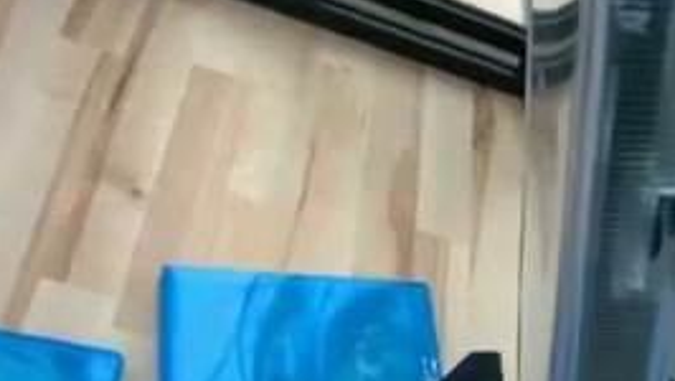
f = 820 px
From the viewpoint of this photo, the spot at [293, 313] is 52 centimeters away.
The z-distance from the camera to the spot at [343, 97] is 65 centimeters.
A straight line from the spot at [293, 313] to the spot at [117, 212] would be 12 centimeters long.
